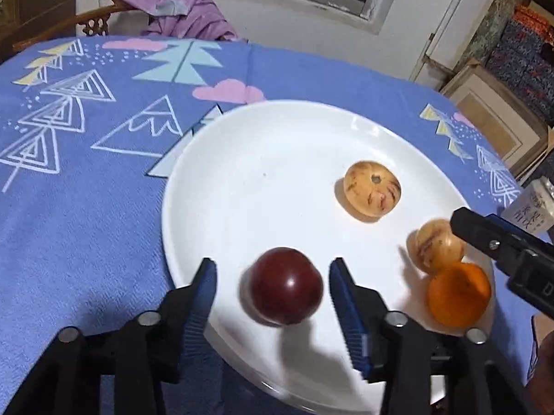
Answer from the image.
> To move the pale tan fruit located at (372, 188) to the centre of the picture, should it be slid left or right?
Left
> If a horizontal line swept up the image from its bottom edge, which would it touch first, the pale tan fruit located at (372, 188) or the orange located at (458, 294)?
The orange
> To spot the pale tan fruit located at (372, 188) near the end of an edge-to-edge sweep of the photo, should the sweep begin at the right or left edge?
Left
> Which half of the photo should I crop off to keep the orange located at (458, 294), right or left?
Left
